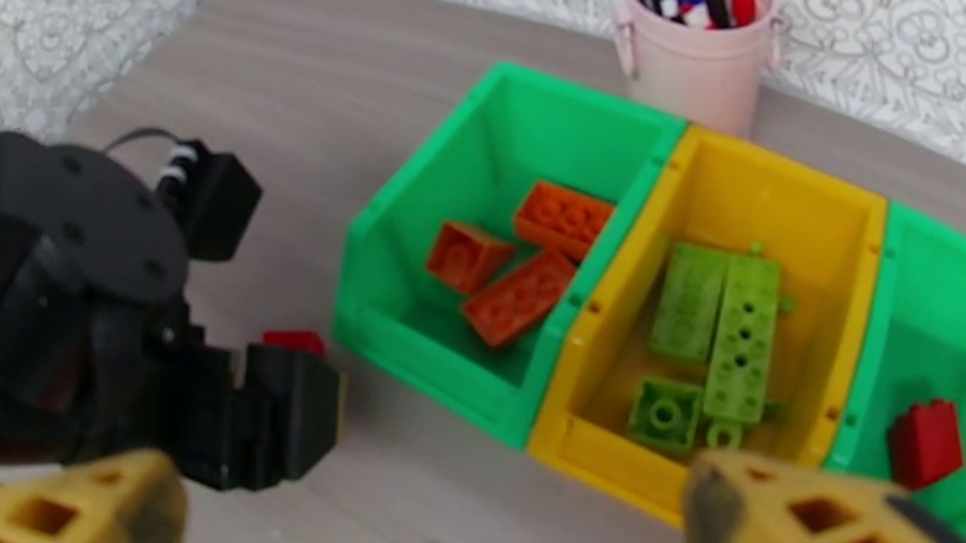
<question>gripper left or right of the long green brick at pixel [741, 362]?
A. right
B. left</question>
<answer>B. left</answer>
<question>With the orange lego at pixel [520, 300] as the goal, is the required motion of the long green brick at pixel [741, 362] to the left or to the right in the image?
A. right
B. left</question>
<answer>B. left</answer>
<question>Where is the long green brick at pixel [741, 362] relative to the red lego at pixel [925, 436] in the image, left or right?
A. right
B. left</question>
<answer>B. left</answer>
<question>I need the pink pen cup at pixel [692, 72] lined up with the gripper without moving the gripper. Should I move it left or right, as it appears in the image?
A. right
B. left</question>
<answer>B. left</answer>
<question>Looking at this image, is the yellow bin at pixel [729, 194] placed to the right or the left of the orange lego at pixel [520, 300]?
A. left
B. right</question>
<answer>B. right</answer>
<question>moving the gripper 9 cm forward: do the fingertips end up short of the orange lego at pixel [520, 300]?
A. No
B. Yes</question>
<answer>B. Yes</answer>
